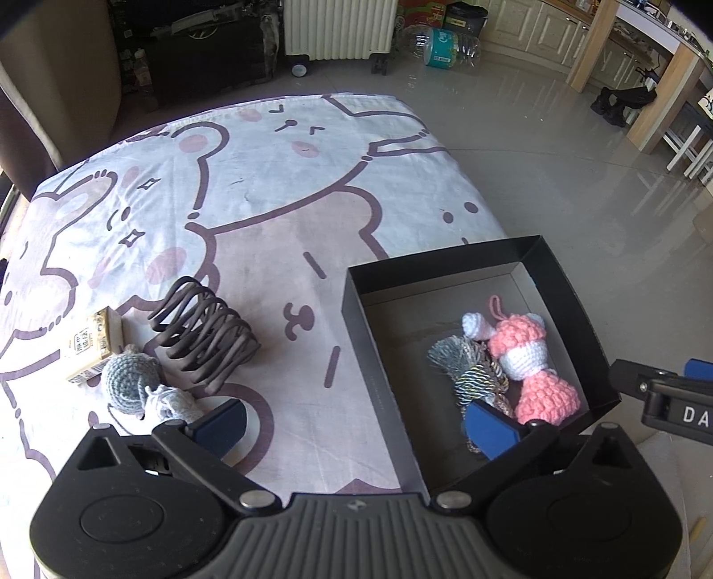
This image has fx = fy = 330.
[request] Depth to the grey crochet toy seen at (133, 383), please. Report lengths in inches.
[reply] It's roughly 8.5 inches from the lens.
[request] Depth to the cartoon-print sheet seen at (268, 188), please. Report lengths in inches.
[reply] It's roughly 15.1 inches from the lens.
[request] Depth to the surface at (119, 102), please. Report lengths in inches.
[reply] It's roughly 20.9 inches from the lens.
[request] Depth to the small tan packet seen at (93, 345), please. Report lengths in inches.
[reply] It's roughly 9.4 inches from the lens.
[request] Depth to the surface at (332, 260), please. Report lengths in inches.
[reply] It's roughly 13.6 inches from the lens.
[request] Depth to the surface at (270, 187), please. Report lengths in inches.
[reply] It's roughly 15.1 inches from the lens.
